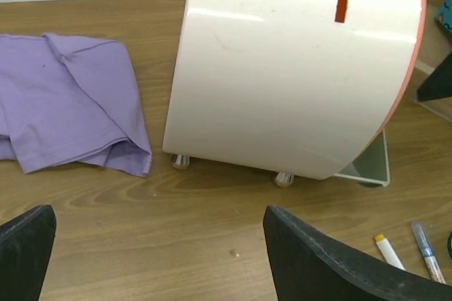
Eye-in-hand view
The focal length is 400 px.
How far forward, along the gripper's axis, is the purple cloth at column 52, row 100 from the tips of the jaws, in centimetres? 26.7 centimeters
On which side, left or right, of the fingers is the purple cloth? left
